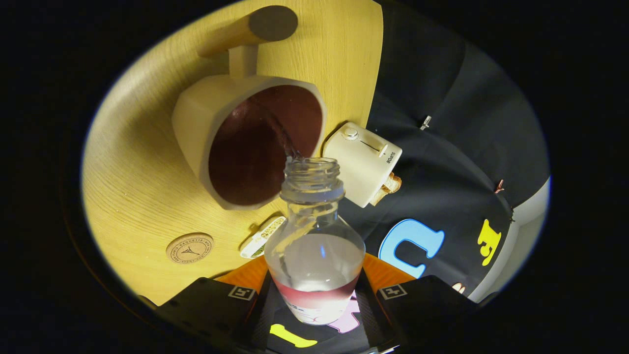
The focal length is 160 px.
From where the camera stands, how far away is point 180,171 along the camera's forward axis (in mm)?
128

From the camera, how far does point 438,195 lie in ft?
2.151

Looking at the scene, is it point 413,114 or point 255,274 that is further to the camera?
point 413,114

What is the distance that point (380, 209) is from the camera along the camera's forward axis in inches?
25.76

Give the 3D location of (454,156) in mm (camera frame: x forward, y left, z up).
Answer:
(706, -832, 193)

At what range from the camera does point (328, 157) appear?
35.7 cm

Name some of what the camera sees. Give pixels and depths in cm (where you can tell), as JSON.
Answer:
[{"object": "cream toaster", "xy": [363, 162], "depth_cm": 32.0}, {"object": "cream cup", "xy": [196, 123]}, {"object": "clear plastic bottle", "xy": [315, 246]}, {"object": "wooden table", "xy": [138, 187]}, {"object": "round wooden coaster", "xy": [190, 248], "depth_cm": 18.6}, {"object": "wooden cylinder", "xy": [245, 29]}]

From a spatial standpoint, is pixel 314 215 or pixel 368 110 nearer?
pixel 314 215

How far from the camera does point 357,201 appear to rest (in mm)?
442

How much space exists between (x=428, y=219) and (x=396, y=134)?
0.552 m

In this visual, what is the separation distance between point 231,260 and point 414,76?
116.0 centimetres

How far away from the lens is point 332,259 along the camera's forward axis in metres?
0.079

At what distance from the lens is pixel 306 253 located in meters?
0.080

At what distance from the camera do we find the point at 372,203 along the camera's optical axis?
1.427 ft

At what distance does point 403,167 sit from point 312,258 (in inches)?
31.23

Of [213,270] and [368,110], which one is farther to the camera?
[368,110]

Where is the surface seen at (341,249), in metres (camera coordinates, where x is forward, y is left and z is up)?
(0.083, -0.013, -0.042)

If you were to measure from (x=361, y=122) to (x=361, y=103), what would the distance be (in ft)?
0.337
